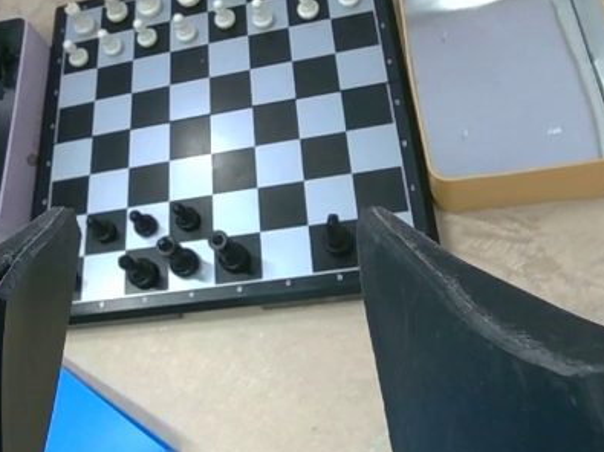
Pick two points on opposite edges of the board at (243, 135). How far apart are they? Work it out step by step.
Actual size ≈ 27.7 cm
Opposite edges: (37, 174), (410, 104)
Size in pixels = √((410 - 37)² + (174 - 104)²) = 380 px
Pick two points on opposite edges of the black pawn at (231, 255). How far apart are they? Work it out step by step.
Actual size ≈ 3.2 cm
Opposite edges: (209, 240), (251, 269)
Size in pixels = √((251 - 209)² + (269 - 240)²) = 51 px
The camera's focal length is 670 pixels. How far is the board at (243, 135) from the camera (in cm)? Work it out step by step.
Depth = focal length × actual size / size in pixels = 670 × 27.7 / 380 = 48.8 cm
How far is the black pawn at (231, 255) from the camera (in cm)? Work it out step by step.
Depth = focal length × actual size / size in pixels = 670 × 3.2 / 51 = 42.0 cm
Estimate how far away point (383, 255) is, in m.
0.13
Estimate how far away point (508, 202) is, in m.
0.40
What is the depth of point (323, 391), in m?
0.39
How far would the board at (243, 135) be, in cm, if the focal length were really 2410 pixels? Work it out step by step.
Depth = focal length × actual size / size in pixels = 2410 × 27.7 / 380 = 175.7 cm
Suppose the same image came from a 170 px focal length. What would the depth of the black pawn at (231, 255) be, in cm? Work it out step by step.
Depth = focal length × actual size / size in pixels = 170 × 3.2 / 51 = 10.7 cm
